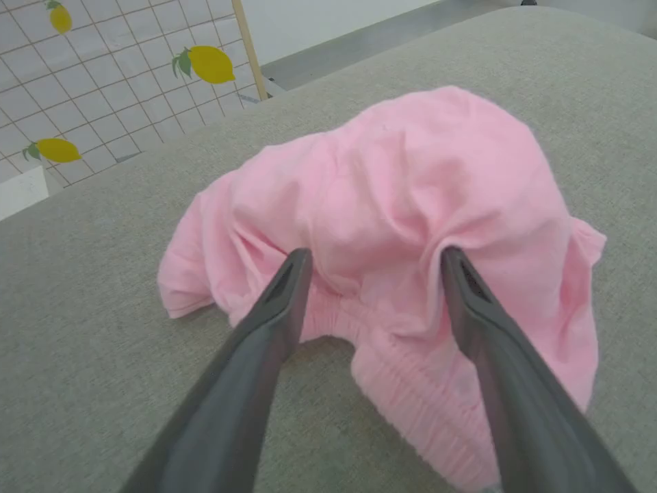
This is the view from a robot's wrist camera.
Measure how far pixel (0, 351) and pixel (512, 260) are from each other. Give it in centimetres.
Approximately 24.1 cm.

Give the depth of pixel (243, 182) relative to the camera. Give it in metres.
Approximately 0.143 m.

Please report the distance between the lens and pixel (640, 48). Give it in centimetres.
Approximately 33.7 cm.

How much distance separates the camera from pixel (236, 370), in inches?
Approximately 2.7 in.

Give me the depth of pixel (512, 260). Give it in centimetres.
Approximately 10.6 cm.

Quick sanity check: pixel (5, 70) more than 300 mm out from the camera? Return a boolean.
True

